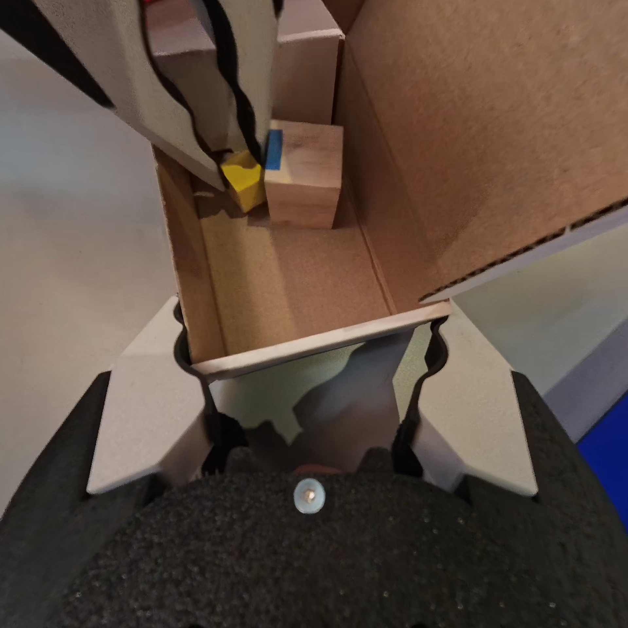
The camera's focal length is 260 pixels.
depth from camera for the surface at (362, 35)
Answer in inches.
5.0 inches
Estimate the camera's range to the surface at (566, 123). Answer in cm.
7.1 centimeters
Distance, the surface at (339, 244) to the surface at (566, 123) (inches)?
4.3 inches
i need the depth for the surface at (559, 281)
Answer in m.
0.171 meters
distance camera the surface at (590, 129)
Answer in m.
0.067 meters
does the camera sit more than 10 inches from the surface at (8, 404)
No
